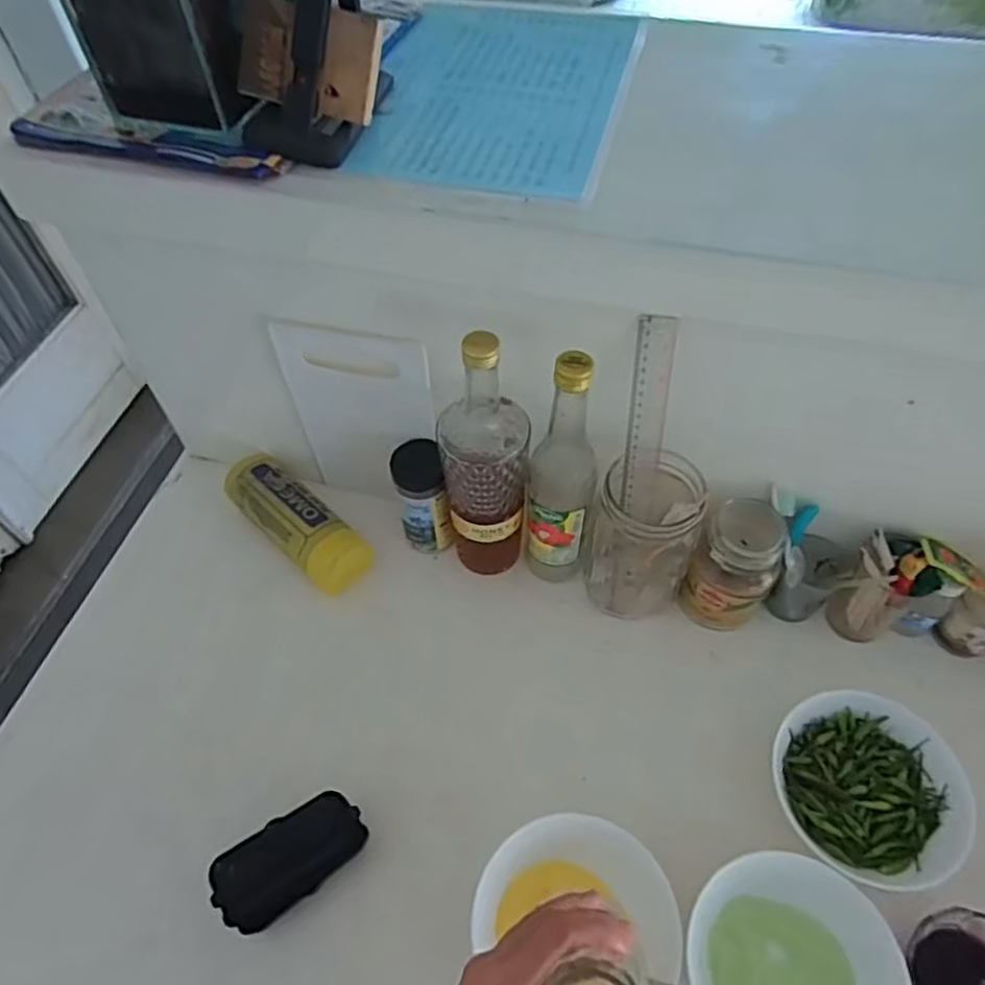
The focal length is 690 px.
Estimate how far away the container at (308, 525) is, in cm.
71.3
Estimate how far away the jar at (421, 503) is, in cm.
68.3
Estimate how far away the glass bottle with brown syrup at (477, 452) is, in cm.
61.2
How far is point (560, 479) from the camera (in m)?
0.578
